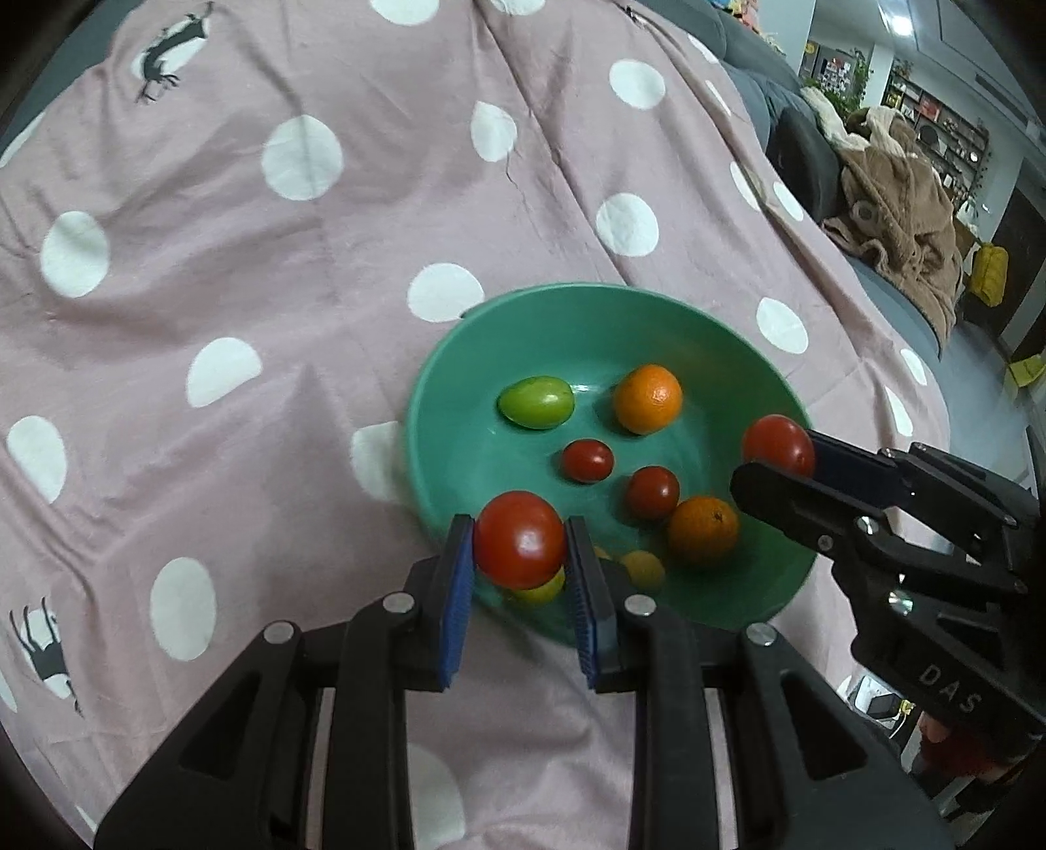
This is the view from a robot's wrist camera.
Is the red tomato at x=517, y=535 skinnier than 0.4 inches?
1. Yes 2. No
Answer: 2
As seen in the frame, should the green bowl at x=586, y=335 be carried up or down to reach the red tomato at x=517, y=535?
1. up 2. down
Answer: 2
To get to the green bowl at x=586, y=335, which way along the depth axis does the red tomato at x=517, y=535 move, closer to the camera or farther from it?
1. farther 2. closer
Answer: 1
